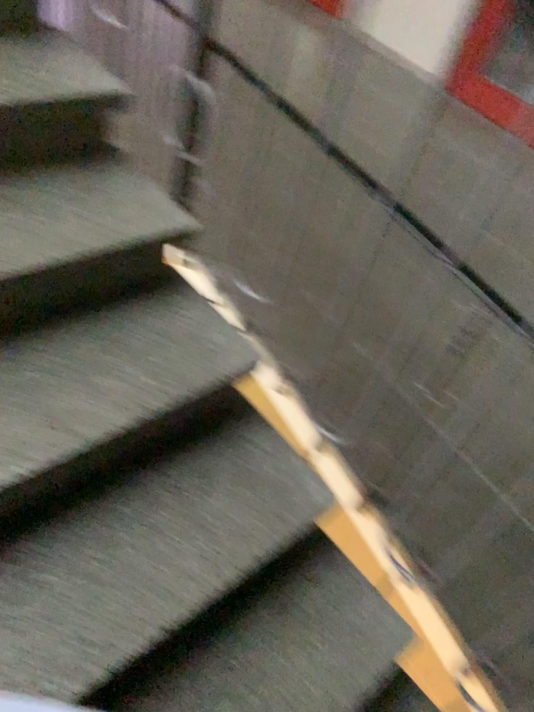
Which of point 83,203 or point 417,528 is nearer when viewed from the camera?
point 83,203

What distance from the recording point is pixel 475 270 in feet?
10.4

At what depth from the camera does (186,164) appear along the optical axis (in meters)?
3.22

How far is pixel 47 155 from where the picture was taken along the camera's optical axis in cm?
130

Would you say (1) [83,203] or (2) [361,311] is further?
(2) [361,311]

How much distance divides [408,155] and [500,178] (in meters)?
0.67

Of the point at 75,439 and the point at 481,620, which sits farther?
the point at 481,620

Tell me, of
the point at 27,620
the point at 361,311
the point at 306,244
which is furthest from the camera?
the point at 306,244

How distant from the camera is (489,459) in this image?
222cm

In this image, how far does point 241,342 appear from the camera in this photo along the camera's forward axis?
1.33 meters

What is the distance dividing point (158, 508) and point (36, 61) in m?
1.02

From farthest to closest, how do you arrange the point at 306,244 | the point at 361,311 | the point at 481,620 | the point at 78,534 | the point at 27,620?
the point at 306,244 → the point at 361,311 → the point at 481,620 → the point at 78,534 → the point at 27,620

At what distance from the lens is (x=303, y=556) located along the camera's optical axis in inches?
51.7

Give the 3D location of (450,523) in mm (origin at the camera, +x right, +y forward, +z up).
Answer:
(631, 2010, -597)

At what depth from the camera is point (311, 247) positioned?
114 inches

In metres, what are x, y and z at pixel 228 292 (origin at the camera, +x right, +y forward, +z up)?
(-0.16, 2.53, 0.24)

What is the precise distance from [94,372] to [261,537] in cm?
46

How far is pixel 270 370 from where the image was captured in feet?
7.60

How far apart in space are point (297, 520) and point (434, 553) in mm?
899

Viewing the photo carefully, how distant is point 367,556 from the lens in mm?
1324

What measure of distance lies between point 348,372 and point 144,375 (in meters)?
1.32

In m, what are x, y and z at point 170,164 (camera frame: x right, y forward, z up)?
(-0.52, 3.15, 0.99)

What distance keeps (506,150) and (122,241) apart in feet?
13.5
